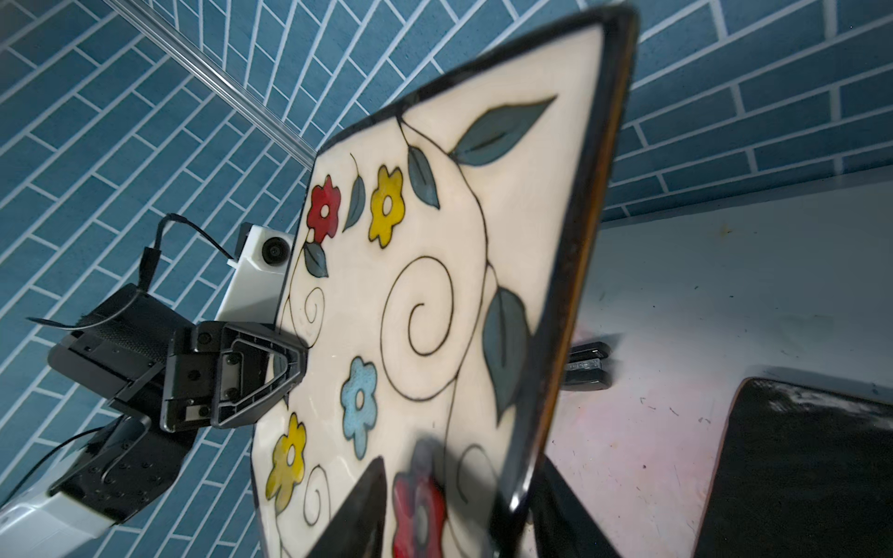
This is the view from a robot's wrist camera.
In image space from the wrist cam, does the gripper go up or down toward the flowered plate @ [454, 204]? up
How far ahead along the tool axis is the flowered plate from the TCP (centimetres)? No need to be exact. 4 cm
